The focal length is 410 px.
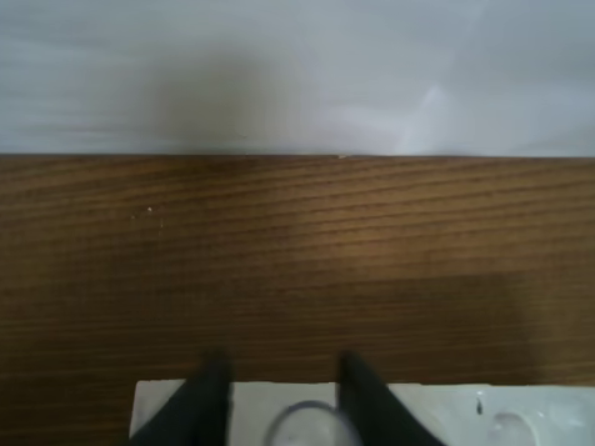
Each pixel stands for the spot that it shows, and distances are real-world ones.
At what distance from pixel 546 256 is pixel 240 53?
0.206 metres

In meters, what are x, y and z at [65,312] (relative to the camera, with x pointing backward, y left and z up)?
(-0.199, 0.117, -0.046)

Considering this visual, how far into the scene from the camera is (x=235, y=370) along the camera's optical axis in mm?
197

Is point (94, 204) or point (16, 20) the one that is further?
point (94, 204)

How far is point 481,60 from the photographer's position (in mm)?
196

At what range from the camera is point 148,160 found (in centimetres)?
24.0

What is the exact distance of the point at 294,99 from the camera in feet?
0.689

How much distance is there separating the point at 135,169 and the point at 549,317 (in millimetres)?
249

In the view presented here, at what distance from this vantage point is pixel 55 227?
0.217 metres

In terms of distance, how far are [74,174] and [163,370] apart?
0.126 metres

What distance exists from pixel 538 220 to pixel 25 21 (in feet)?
0.936

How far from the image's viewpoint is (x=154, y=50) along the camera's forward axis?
17.6 centimetres

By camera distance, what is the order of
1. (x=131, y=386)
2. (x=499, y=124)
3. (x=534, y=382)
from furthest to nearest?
(x=499, y=124), (x=534, y=382), (x=131, y=386)

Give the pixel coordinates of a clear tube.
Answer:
(301, 427)

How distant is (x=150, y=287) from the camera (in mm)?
209

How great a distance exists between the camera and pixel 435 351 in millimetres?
212

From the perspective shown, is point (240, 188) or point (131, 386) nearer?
point (131, 386)

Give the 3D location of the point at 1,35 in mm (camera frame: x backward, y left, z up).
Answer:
(-163, 124, 79)
